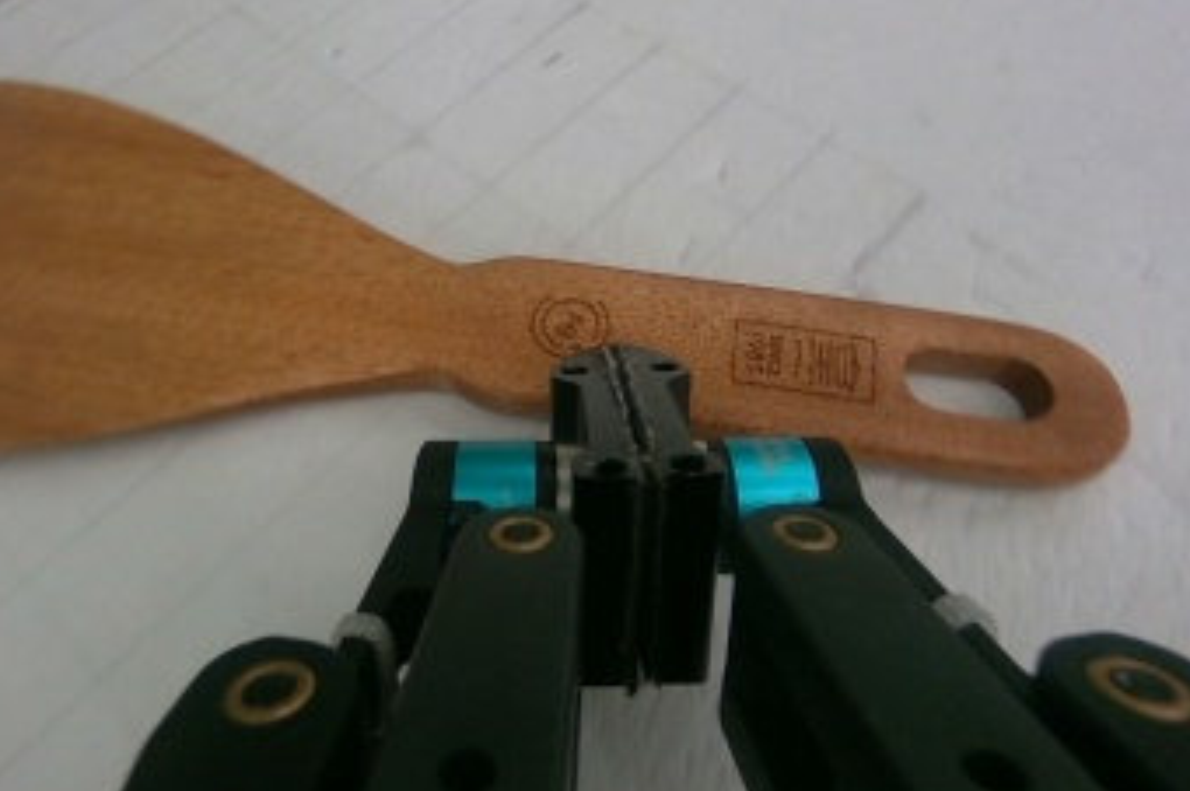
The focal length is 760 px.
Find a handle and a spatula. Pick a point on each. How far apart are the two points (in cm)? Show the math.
Handle: at (771, 362), depth ≈ 10.3 cm
Spatula: at (145, 281), depth ≈ 11.3 cm
Offset in the image plane ≈ 9.1 cm
Depth offset = 11.3 - 10.3 = 1.0 cm
Straight-line distance = √(offset in the image plane² + depth offset²) = √(9.1² + 1.0²) = 9.2 cm
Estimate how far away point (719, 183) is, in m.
0.134
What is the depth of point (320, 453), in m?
0.115
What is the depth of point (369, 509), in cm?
11.1
